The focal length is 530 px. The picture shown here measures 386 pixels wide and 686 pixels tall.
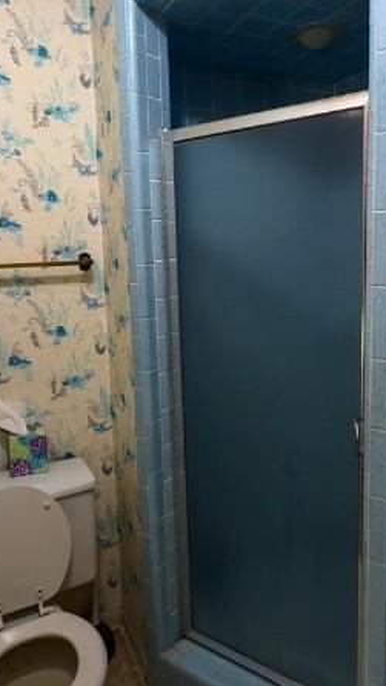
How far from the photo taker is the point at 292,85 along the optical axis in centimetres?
230

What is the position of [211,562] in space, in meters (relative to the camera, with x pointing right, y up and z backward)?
(0.06, -0.70, -1.75)

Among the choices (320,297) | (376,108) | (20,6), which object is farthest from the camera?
(20,6)

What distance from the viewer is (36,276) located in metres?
1.79

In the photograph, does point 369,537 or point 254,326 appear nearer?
point 369,537

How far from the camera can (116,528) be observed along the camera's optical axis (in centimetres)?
204

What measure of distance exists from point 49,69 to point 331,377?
1.32 metres

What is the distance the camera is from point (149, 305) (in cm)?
158

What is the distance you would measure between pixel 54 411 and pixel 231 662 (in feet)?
3.22

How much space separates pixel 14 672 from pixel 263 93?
230 cm

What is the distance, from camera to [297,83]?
2.31m

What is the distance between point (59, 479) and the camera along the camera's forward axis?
69.3 inches

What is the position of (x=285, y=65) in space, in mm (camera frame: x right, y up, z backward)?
(372, 1122, -2094)

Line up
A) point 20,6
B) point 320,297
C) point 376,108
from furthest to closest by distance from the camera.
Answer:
point 20,6 > point 320,297 > point 376,108

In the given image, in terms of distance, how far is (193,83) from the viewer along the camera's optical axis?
6.83 feet

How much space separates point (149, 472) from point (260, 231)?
0.80 meters

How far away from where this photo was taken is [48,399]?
1.86m

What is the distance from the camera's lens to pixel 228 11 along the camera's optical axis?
1515 millimetres

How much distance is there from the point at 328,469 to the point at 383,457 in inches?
10.5

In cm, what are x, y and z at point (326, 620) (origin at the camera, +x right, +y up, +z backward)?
(37, -77, -151)

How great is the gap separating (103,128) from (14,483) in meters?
1.18
